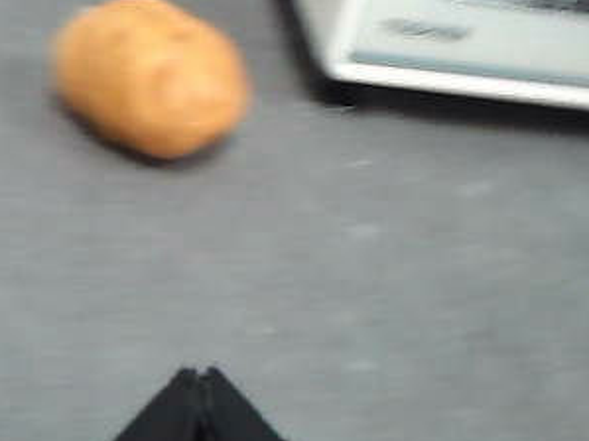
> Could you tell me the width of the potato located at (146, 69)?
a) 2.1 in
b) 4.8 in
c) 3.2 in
c
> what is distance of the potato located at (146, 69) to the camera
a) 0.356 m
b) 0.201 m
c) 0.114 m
a
